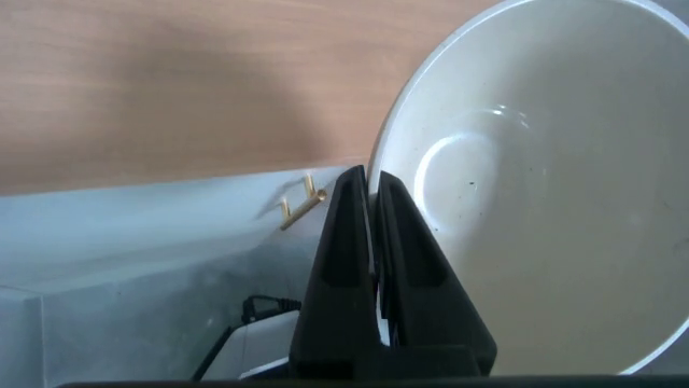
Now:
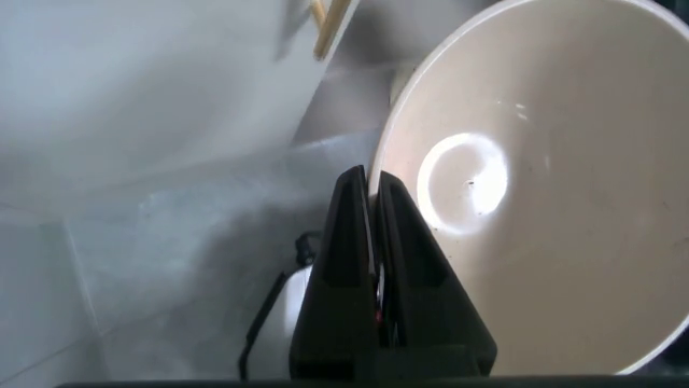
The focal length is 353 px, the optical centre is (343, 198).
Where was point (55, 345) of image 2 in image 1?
out of view
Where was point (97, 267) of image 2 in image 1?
[61, 339]
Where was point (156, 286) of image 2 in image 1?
[113, 358]
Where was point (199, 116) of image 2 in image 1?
[187, 241]
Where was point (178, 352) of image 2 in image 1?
out of view
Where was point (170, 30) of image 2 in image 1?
[186, 216]
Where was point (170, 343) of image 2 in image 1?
out of view
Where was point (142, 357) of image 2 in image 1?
out of view
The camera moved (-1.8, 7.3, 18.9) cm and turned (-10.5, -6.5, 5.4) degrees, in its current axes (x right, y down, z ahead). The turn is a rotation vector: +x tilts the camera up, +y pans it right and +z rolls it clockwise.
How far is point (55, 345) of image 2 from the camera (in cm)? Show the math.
Match in image 1: out of view, so can't triangulate
Depth ≈ 51.6 cm
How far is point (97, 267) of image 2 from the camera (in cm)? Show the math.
Match in image 1: (61, 339)
Lens distortion: small
With the camera's turn undone = (61, 339) rotated by (10.5, 6.5, -5.4) degrees = (144, 281)
Parallax in x = 144 - 97 = 47 px
Pixels from centre = 144 - 343 = -199 px
Depth = (focal length · move right - pixels from centre · move ahead) / parallax = (353 · (-1.8) - (-199) · 18.9) / 47 = (-635.4 - (-3761.1)) / 47 = 3125.7 / 47 = 66.5 cm
